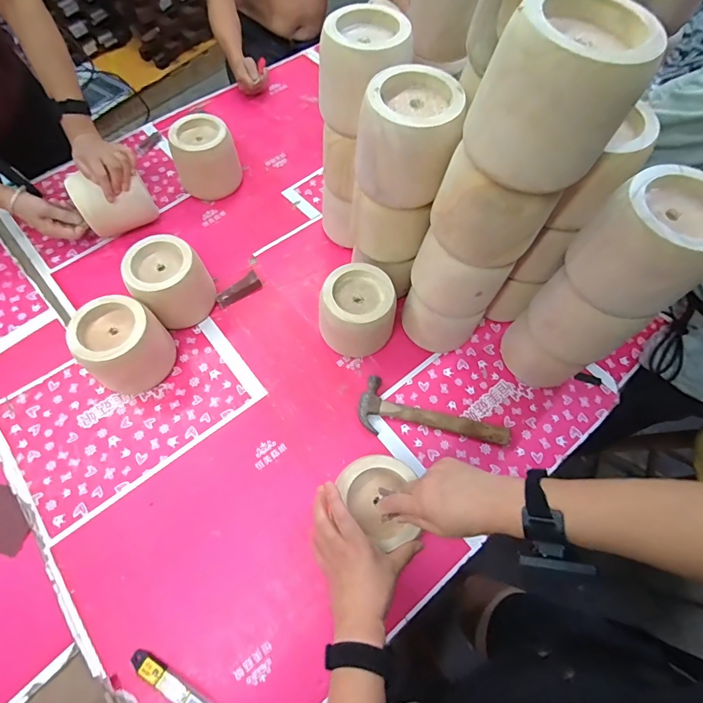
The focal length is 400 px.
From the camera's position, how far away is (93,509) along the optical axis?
2.089 feet

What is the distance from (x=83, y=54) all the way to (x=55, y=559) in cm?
242.7

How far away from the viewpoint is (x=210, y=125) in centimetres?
84.5

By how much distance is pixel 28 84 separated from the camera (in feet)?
2.758

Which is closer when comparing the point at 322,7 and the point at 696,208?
the point at 696,208

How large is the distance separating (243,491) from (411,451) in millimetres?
289

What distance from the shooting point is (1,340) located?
0.762m

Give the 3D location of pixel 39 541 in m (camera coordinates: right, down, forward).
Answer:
(-0.482, 0.292, 0.612)

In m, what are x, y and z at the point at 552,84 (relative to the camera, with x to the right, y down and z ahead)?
(0.164, -0.218, 0.331)

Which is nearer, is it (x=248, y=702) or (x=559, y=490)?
(x=559, y=490)

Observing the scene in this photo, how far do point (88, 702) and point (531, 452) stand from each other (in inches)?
29.47

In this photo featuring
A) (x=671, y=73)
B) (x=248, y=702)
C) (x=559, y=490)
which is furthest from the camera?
(x=671, y=73)

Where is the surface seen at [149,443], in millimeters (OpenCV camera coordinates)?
(-347, 157, 684)

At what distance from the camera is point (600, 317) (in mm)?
545

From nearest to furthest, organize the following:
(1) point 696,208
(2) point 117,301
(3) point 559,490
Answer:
(3) point 559,490, (1) point 696,208, (2) point 117,301

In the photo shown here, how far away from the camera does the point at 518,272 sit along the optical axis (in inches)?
26.63

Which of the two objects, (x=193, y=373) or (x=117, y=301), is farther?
(x=193, y=373)

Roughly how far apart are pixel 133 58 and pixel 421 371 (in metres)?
2.384

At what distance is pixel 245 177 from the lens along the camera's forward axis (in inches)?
37.98

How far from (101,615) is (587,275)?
2.648 feet

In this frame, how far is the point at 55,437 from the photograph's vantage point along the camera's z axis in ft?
2.252

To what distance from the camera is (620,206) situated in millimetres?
442

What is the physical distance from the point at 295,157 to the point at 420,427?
0.727 metres
